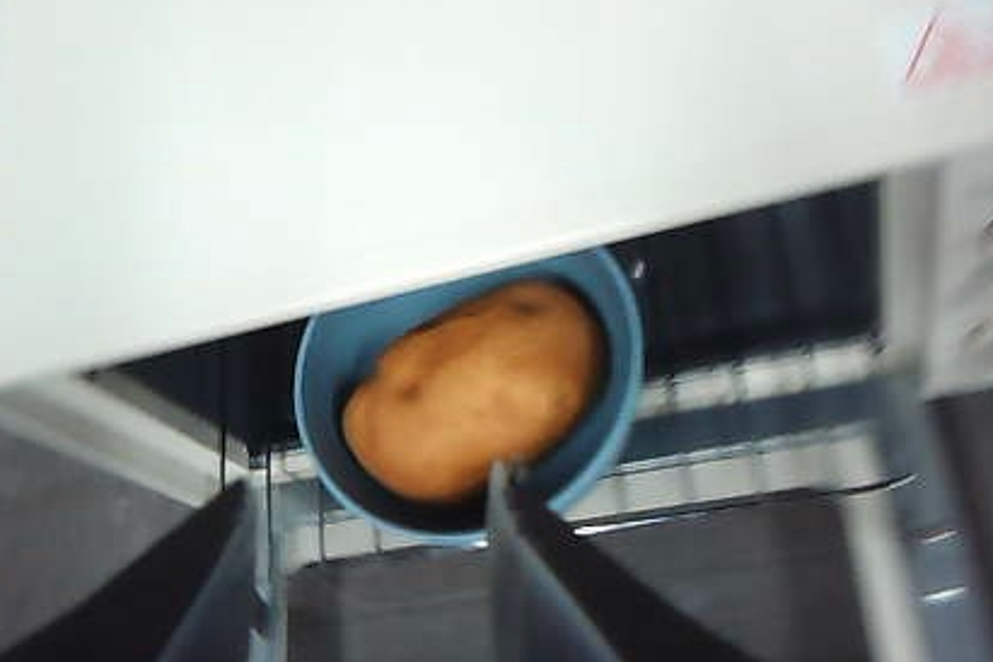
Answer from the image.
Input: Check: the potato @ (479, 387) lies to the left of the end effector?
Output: No.
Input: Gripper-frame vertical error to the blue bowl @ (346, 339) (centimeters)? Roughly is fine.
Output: Down: 8 cm.
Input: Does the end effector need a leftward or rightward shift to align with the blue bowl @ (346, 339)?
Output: Left.
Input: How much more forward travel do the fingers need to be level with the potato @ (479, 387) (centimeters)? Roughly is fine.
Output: 20 cm.
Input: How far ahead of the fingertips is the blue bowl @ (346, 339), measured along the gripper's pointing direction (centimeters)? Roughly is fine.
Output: 23 cm.
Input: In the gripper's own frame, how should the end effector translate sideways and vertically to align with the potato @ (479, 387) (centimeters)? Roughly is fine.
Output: Right: 3 cm, then down: 8 cm.
